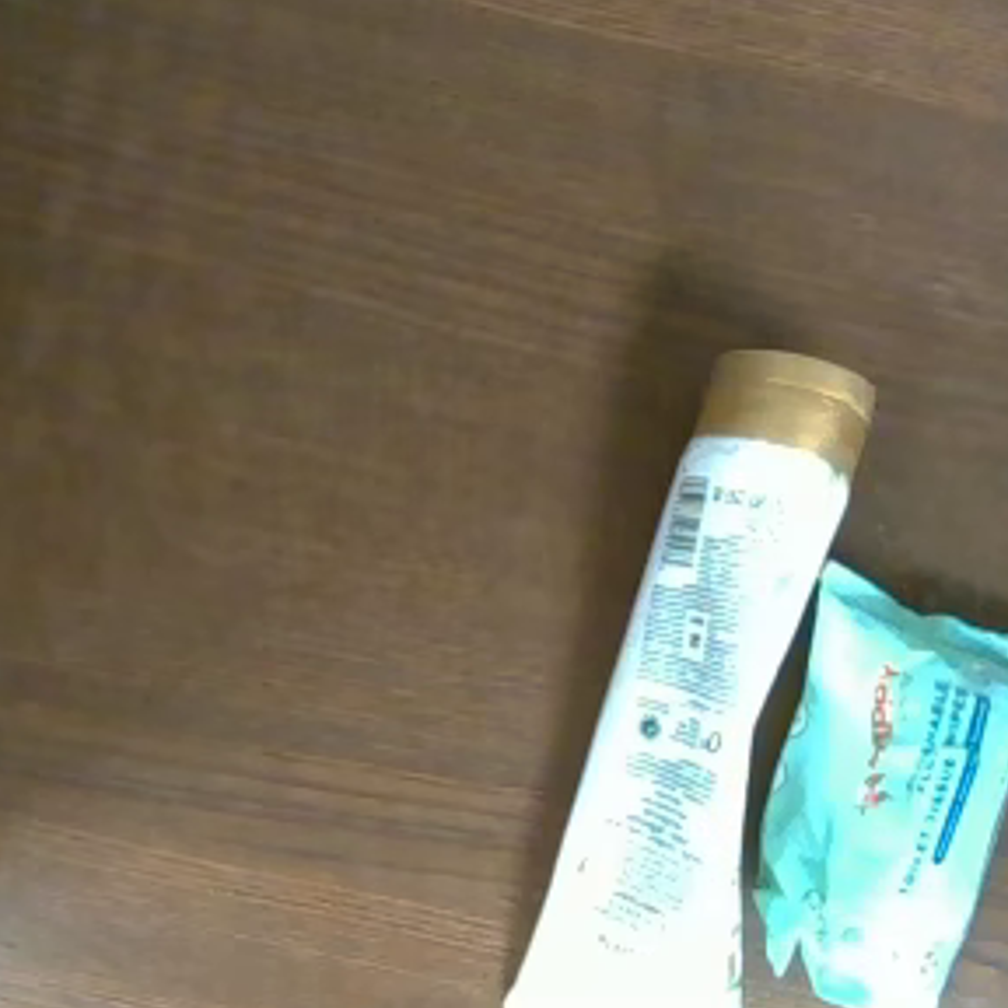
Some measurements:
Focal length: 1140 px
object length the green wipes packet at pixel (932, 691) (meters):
0.116
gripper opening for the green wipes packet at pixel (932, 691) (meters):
0.064
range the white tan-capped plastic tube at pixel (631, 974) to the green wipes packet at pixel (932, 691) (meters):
0.117
